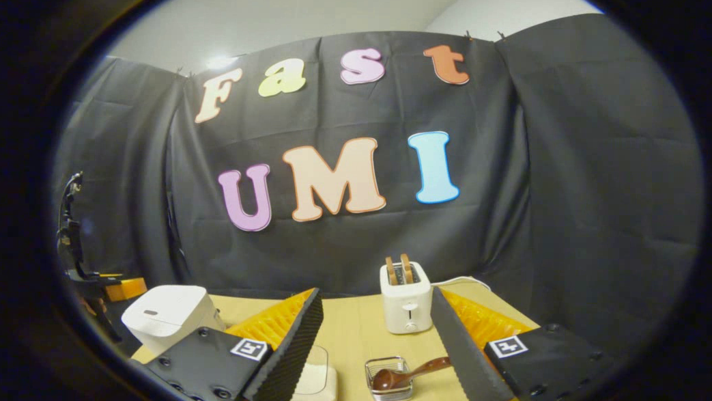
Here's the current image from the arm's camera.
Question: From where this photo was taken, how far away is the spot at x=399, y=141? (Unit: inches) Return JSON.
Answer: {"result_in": 27.9}

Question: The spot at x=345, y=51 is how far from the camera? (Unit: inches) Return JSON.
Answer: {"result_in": 27.5}

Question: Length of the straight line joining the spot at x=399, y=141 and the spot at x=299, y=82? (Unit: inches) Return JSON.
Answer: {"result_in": 19.0}

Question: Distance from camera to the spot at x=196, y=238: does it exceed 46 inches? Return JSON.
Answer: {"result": false}

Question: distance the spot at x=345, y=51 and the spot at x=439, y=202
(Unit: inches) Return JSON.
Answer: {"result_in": 30.3}

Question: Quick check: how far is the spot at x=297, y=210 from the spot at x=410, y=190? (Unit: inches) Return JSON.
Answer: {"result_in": 15.5}

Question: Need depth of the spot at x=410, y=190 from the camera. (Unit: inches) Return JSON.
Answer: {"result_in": 27.9}

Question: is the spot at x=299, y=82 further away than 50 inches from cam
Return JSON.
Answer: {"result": false}

